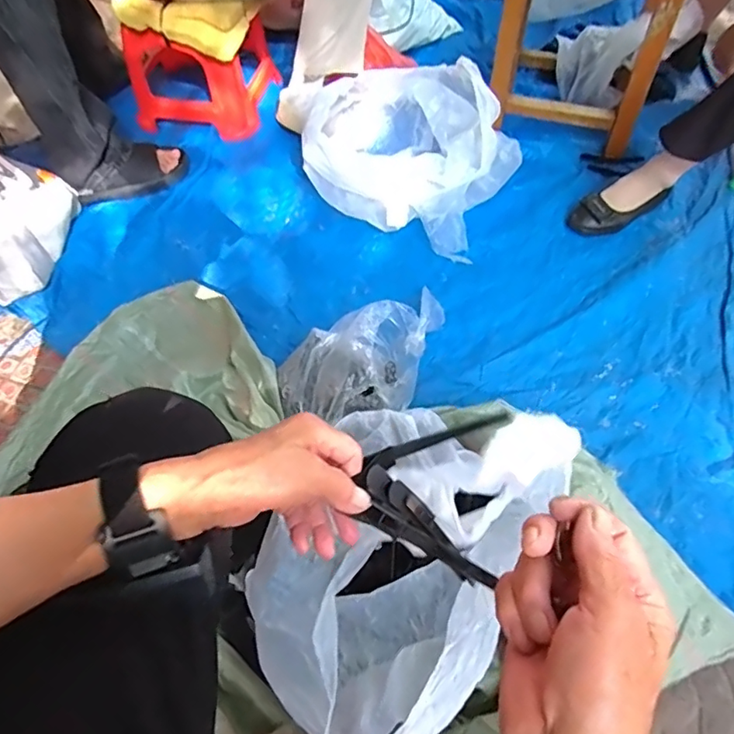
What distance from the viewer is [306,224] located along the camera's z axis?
3.690 feet

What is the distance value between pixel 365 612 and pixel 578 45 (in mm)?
1192

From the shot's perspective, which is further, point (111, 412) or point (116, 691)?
point (111, 412)

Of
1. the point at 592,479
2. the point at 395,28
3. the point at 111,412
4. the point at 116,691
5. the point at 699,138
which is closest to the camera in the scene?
the point at 116,691

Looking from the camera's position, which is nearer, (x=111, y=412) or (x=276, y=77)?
(x=111, y=412)

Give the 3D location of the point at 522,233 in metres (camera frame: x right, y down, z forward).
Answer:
(0.316, -0.270, 1.094)

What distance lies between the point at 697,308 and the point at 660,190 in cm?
24.9

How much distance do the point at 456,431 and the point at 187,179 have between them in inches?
40.41

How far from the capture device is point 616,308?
0.973m

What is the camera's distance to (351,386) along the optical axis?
2.305ft

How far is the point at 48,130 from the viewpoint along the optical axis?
3.592 ft

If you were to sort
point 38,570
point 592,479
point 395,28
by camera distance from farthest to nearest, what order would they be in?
point 395,28
point 592,479
point 38,570

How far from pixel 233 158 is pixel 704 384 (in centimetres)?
105.9

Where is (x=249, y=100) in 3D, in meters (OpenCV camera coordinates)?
(-0.273, -0.619, 1.253)

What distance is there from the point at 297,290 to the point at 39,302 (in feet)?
1.598

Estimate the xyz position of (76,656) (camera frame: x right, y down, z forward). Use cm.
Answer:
(-18.7, 18.6, 34.6)

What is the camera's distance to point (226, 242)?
1095 mm

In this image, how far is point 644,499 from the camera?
78.1cm

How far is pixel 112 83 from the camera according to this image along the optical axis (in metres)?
1.373

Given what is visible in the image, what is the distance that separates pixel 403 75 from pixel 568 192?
0.438 meters

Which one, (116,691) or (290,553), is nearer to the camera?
(116,691)

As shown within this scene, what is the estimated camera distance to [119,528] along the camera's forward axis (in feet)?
0.960

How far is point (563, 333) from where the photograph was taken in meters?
0.949
